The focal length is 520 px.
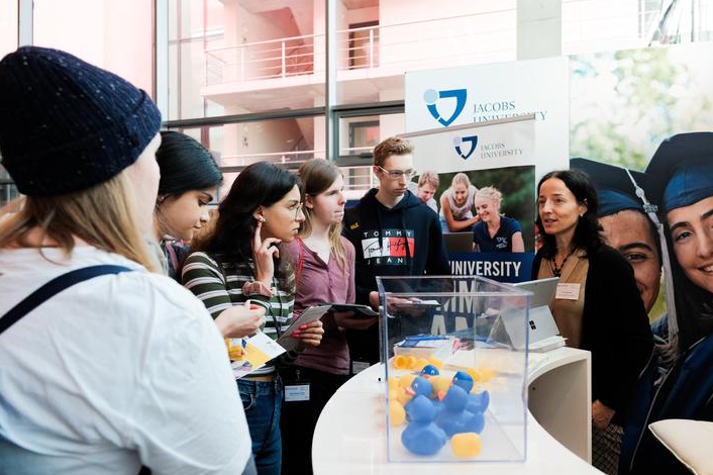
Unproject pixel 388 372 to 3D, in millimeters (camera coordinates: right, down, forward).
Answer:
(80, 338, 1287)

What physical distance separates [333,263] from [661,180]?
2.03 m

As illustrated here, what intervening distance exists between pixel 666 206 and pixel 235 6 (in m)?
4.68

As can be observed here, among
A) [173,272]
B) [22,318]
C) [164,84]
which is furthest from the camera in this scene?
[164,84]

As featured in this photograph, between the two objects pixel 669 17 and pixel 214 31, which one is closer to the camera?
pixel 669 17

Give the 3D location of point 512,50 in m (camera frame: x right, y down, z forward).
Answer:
(1.43, -1.71, 4.75)

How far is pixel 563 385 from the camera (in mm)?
2373

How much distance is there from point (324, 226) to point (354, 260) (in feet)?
0.96

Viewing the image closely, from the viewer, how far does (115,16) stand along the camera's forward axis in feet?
18.1

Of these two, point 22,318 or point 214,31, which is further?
point 214,31

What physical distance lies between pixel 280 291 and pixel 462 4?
165 inches

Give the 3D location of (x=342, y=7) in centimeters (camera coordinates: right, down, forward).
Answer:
(-13, -223, 506)

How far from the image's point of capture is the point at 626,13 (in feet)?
14.6

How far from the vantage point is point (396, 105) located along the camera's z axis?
15.0ft

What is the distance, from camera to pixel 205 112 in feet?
17.4

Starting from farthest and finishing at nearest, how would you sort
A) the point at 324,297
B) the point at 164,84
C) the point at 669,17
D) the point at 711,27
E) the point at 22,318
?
the point at 164,84 → the point at 669,17 → the point at 711,27 → the point at 324,297 → the point at 22,318

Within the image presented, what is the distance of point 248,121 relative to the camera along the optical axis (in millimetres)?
5137

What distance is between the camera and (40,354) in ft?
1.95

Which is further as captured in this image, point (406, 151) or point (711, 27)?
point (711, 27)

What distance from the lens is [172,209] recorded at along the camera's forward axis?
1481mm

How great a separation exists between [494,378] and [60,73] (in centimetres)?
108

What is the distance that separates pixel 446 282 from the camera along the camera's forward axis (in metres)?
1.58

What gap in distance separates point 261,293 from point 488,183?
6.63ft
